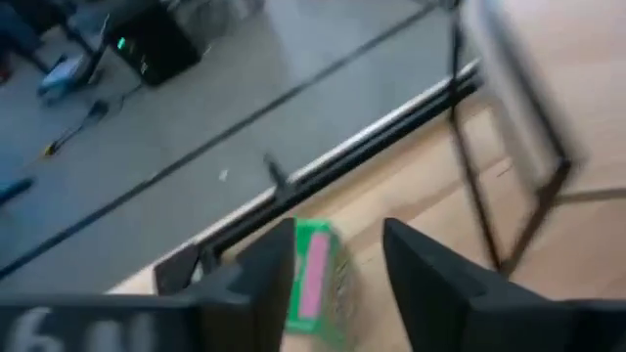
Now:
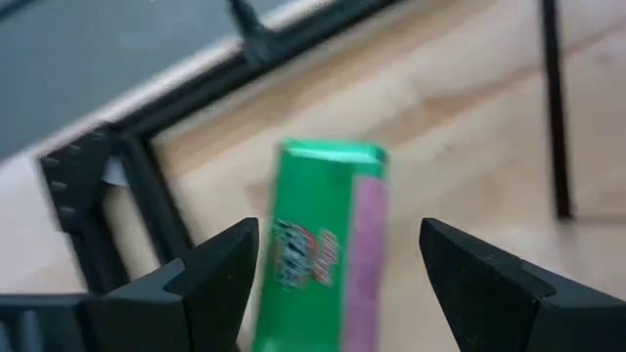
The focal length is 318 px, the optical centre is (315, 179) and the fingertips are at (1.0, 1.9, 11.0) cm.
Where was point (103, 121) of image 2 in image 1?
[194, 243]
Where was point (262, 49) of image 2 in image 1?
[288, 192]
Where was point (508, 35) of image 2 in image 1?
[440, 165]
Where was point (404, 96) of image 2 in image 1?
[378, 210]
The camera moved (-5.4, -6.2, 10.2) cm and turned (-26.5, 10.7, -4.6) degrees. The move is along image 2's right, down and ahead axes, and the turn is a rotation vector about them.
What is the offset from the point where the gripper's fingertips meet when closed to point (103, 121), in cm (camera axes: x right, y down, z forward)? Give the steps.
Same point in image 1: (194, 243)
Lens distortion: small
Corrected for the turn = (194, 243) rotated by (26.5, -10.7, 4.6) degrees = (116, 78)
Disparity in y = 78 - 121 = -43 px
Pixels from centre = 78 - 179 = -101 px
Depth = (focal length × move down - pixels from centre × move ahead) / disparity = (318 × (-6.2) - (-101) × 10.2) / (-43) = (-1971.6 - (-1030.2)) / (-43) = -941.4 / (-43) = 21.9 cm
Right of the camera ≈ -14.8 cm
Down from the camera ≈ -4.0 cm
From the fingertips = (right, down, depth) - fingertips = (-14.8, -4.0, 21.9) - (1.0, 1.9, 11.0) = (-15.8, -5.9, 10.9) cm
Between the fingers? no
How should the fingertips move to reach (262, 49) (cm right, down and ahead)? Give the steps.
Same point in image 1: (288, 192)
Lens distortion: small
Corrected for the turn = (288, 192) rotated by (26.5, -10.7, 4.6) degrees = (225, 28)
Disparity in x = 225 - 262 = -37 px
Pixels from centre = 225 - 315 = -90 px
Depth = (focal length × move right - pixels from centre × move ahead) / disparity = (318 × (-5.4) - (-90) × 10.2) / (-37) = (-1717.2 - (-918)) / (-37) = -799.2 / (-37) = 21.6 cm
Right of the camera = (x - centre x) × depth / focal length = (262 - 315) × 21.6 / 318 = -3.6 cm
Down from the camera = (y - centre y) × depth / focal length = (49 - 179) × 21.6 / 318 = -8.8 cm
From the fingertips = (right, down, depth) - fingertips = (-3.6, -8.8, 21.6) - (1.0, 1.9, 11.0) = (-4.6, -10.7, 10.6) cm
Between the fingers? no
